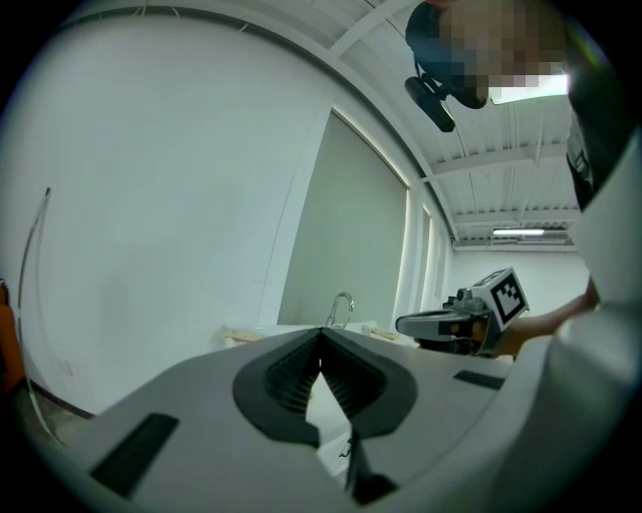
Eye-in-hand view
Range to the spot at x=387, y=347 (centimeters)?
7.1
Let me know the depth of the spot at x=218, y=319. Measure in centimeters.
51.1
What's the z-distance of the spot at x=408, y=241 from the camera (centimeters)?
177.7
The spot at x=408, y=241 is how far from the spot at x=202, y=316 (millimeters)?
2095
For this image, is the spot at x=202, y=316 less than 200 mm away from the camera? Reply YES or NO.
NO
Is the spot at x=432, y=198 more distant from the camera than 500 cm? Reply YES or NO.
NO
